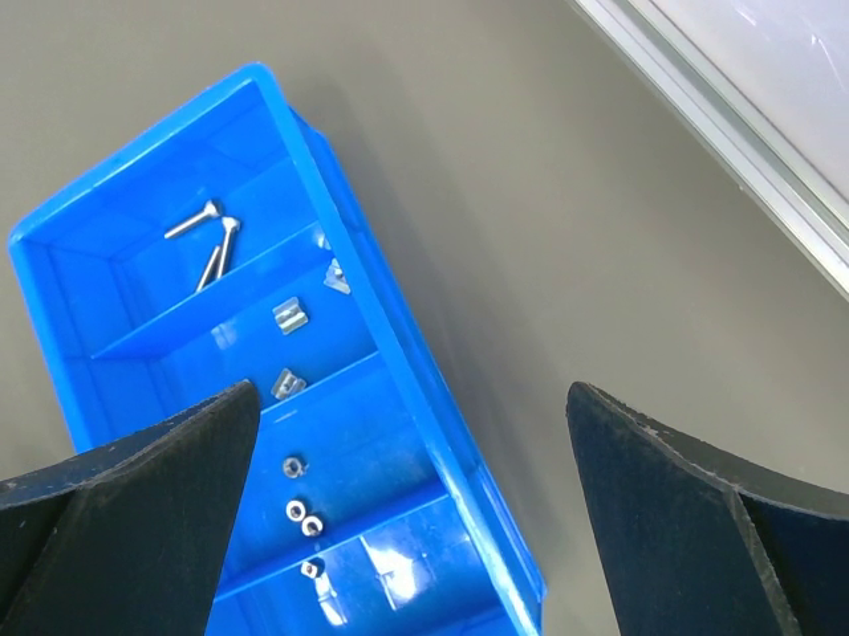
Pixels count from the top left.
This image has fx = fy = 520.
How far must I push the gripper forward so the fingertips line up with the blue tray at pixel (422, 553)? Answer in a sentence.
The fingertips would draw even with the blue tray at pixel (422, 553) after a forward move of 0.017 m.
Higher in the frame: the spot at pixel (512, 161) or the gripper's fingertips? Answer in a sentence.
In the frame, the spot at pixel (512, 161) appears higher than the gripper's fingertips.
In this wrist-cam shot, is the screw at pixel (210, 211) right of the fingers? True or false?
False
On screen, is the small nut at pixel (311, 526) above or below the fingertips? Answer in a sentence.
The small nut at pixel (311, 526) appears below the fingertips in the camera image.
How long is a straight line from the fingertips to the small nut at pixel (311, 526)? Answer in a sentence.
The distance separating the small nut at pixel (311, 526) from the fingertips is 0.233 m.
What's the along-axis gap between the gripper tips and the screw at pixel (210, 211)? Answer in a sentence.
In the gripper's forward direction, the gap from the tips to the screw at pixel (210, 211) measures 0.215 m.
